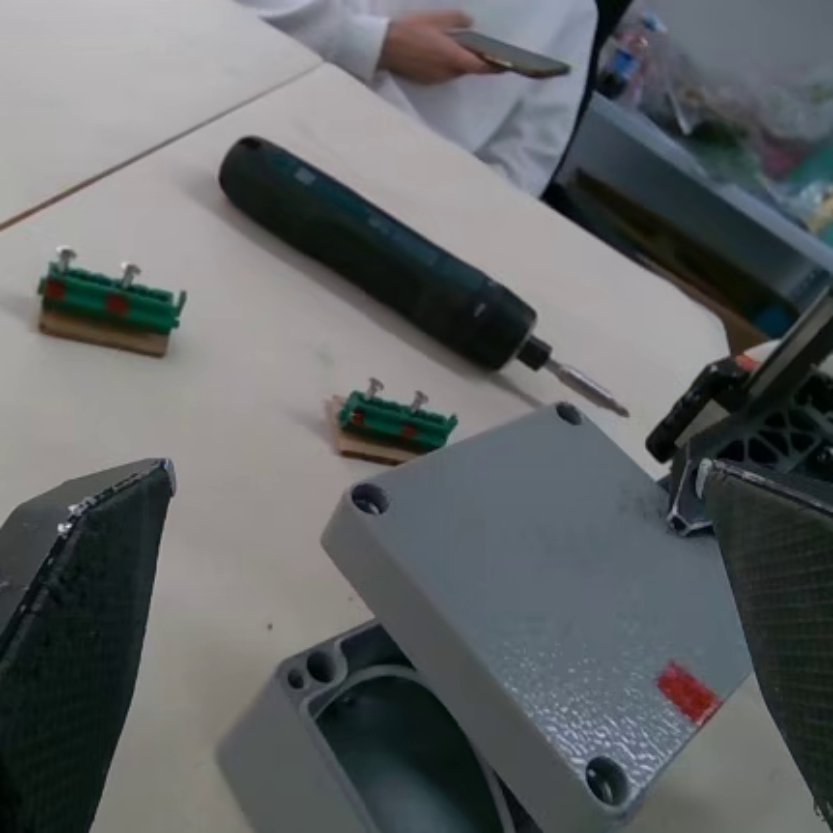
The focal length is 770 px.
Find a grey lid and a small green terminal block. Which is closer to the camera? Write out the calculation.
Grey lid: at (513, 555), depth ≈ 14.8 cm
Small green terminal block: at (379, 420), depth ≈ 28.6 cm
Compare the depths: 14.8 < 28.6
Closer to the camera: grey lid
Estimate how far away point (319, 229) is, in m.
0.357
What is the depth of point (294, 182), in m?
0.353
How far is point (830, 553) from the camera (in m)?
0.075
